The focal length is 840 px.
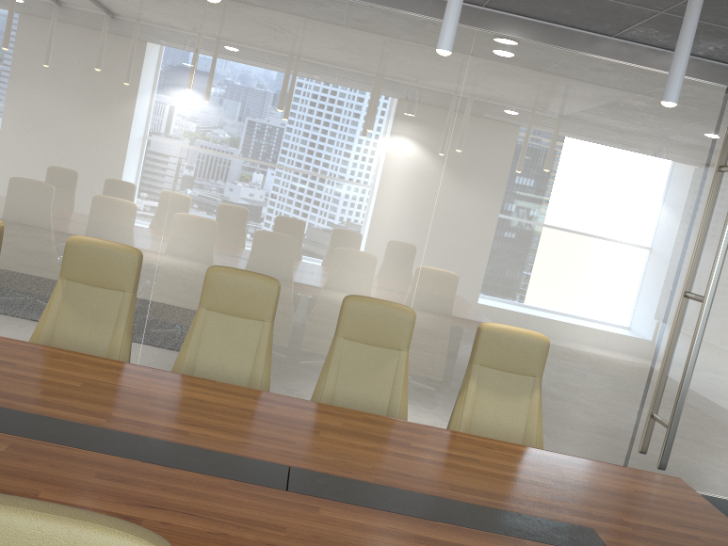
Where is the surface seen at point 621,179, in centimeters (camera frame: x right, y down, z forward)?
(198, -72, 652)

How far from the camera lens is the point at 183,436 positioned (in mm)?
3265

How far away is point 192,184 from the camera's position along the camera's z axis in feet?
20.9

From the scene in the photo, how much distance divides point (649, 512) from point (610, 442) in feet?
10.5

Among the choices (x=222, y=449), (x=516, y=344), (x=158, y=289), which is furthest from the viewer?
(x=158, y=289)

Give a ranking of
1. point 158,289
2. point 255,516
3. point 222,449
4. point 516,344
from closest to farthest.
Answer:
point 255,516 → point 222,449 → point 516,344 → point 158,289

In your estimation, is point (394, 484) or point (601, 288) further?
point (601, 288)

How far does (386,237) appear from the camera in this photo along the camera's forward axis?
6480mm

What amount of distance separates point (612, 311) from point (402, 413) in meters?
2.64

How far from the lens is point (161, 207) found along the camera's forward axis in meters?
6.37

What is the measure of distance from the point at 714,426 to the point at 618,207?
197cm

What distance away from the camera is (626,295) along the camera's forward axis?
662 cm

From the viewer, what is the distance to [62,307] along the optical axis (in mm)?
4609

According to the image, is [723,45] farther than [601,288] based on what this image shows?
No

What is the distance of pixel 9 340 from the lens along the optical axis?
13.4 ft

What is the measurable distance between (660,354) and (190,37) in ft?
14.5

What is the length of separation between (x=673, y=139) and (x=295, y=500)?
4.82 metres

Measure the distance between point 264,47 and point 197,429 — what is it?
372cm

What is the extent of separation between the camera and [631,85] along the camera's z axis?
21.1 feet

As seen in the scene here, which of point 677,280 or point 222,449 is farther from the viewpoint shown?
point 677,280

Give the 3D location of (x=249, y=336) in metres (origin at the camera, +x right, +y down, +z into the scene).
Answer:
(-0.65, 0.36, 4.70)

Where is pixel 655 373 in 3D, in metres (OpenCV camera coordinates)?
(2.33, 0.80, 6.74)

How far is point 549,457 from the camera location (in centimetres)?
420
